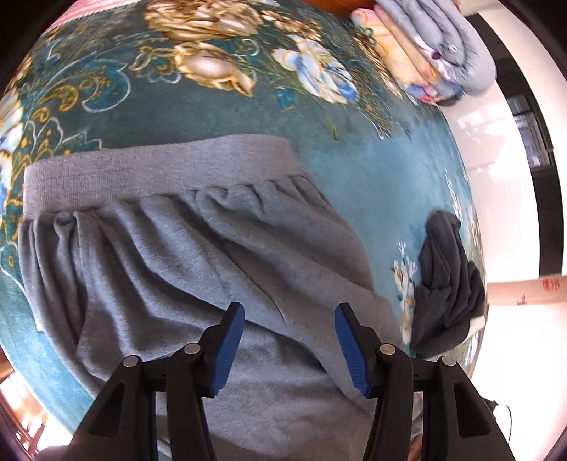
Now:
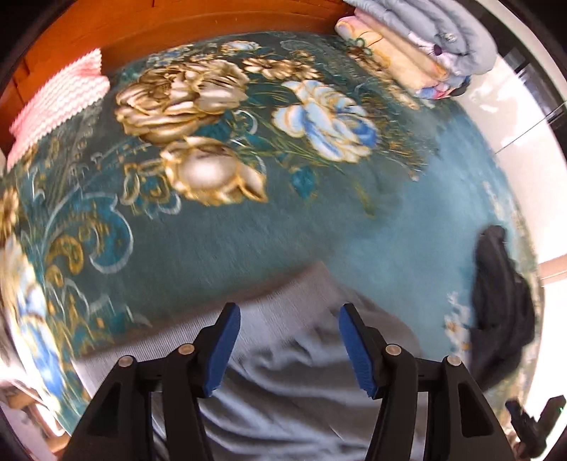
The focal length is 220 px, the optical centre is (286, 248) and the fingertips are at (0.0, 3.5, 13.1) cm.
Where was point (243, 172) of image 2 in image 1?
[238, 75]
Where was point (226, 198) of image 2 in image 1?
[218, 85]
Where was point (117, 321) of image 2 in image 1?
[84, 151]
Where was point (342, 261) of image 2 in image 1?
[305, 161]
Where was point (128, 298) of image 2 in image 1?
[104, 133]
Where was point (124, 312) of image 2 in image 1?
[95, 142]
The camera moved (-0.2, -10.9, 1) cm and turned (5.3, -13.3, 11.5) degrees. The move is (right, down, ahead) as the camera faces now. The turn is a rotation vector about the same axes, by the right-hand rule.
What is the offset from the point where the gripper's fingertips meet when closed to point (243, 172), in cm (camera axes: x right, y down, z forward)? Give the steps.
In image 1: (238, 75)
Lens distortion: too large to triangulate
Depth by eye: about 24.4 cm
Right of the camera: about -5.0 cm
Down from the camera: about -9.0 cm
From the fingertips = (right, down, depth) - fingertips = (-5.0, -9.0, 24.4) - (0.0, 3.5, 13.1) = (-5.0, -12.5, 11.3) cm
Would the fingertips close on that exact spot? no
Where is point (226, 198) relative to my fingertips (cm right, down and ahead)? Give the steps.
In image 1: (218, 85)
Lens distortion: too large to triangulate
Depth by eye: about 22.8 cm
Right of the camera: about -6.5 cm
Down from the camera: about -5.5 cm
From the fingertips = (right, down, depth) - fingertips = (-6.5, -5.5, 22.8) - (0.0, 3.5, 13.1) = (-6.5, -9.0, 9.7) cm
Would the fingertips close on that exact spot? no
